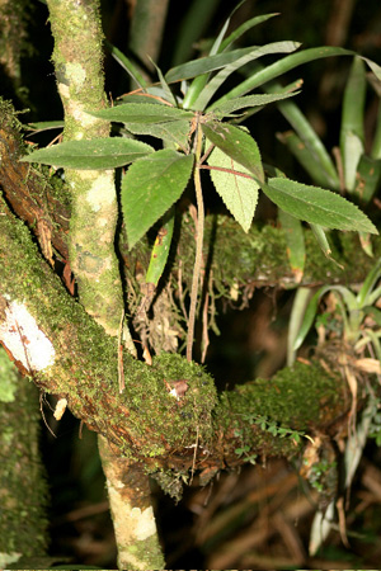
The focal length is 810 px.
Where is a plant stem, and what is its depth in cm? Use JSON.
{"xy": [197, 246], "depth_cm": 80.2}
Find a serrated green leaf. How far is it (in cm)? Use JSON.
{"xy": [92, 154], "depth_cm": 74.4}
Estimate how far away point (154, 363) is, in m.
0.879
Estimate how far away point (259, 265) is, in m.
1.161
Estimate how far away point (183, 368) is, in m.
0.870
